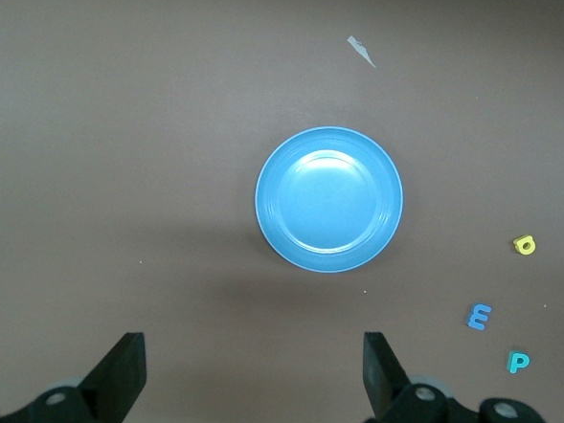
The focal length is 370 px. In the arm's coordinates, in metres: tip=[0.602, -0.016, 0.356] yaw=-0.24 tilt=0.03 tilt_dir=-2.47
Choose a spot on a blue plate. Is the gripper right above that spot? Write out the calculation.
Blue plate: pixel (329, 193)
Where the gripper would land: (276, 216)
Gap right in the image ≈ 0.074 m
Gap up in the image ≈ 0.030 m
Image right, in the arm's axes = (cos(yaw), sin(yaw)) = (cos(-0.24), sin(-0.24)) = (0.971, -0.238)
Image up, in the arm's axes = (-sin(yaw), cos(yaw)) = (0.238, 0.971)
Move = gap right × image right + gap up × image up = 0.074 × (0.971, -0.238) + 0.030 × (0.238, 0.971) = (0.079, 0.012) m
Target = tip + move = (0.602, -0.016) + (0.079, 0.012) = (0.681, -0.004) m
Length of the move = √(0.079² + 0.012²) = 0.080 m
Lined up (within 0.02 m)? 0.080 ≥ 0.02, so no
